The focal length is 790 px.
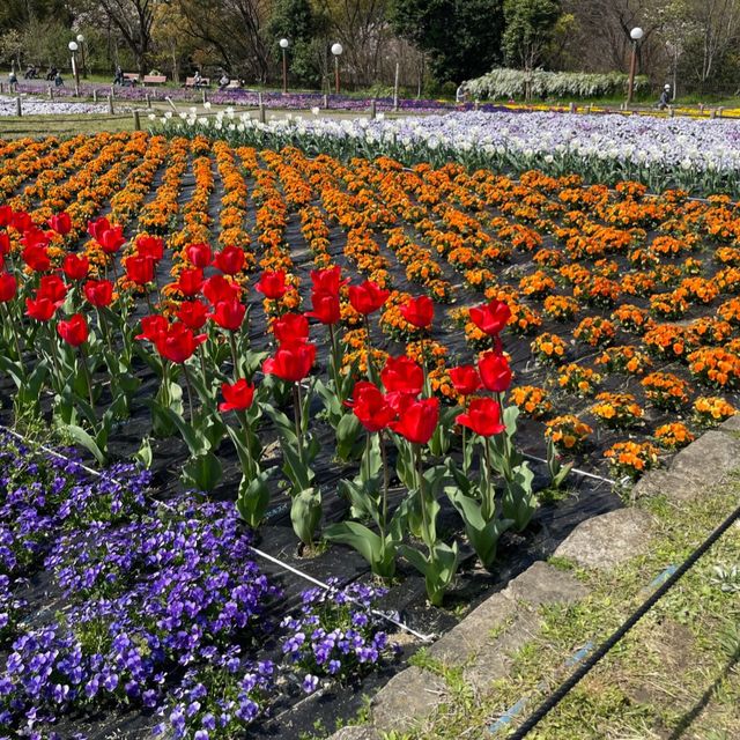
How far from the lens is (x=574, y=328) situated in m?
6.17

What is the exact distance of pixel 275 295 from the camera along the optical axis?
4.08m

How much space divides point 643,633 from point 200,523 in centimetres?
188

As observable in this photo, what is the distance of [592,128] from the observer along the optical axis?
14.4 metres

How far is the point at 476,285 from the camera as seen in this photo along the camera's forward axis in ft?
23.2

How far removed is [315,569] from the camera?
346 cm

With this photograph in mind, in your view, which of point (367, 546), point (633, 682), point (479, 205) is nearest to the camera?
point (633, 682)

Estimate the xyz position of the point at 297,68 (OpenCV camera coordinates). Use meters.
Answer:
(-4.20, -17.51, 45.69)

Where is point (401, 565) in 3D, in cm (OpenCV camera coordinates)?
(14, 85, 342)

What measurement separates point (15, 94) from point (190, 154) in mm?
25775

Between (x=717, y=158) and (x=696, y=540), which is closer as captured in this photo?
(x=696, y=540)

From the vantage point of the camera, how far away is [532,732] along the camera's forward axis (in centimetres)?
247

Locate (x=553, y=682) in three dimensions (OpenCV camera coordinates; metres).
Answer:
(0.60, 1.02, 2.57)

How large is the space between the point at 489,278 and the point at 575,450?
120 inches

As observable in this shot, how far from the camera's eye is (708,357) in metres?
5.03

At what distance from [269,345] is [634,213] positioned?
4.63m

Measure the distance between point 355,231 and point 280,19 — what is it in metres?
41.2

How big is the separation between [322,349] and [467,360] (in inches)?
44.8

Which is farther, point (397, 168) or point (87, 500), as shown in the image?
point (397, 168)

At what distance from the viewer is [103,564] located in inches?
128

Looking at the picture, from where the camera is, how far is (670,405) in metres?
4.79

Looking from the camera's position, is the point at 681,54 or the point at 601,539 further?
the point at 681,54

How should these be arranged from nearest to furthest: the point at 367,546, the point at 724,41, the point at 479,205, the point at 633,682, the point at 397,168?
the point at 633,682
the point at 367,546
the point at 479,205
the point at 397,168
the point at 724,41
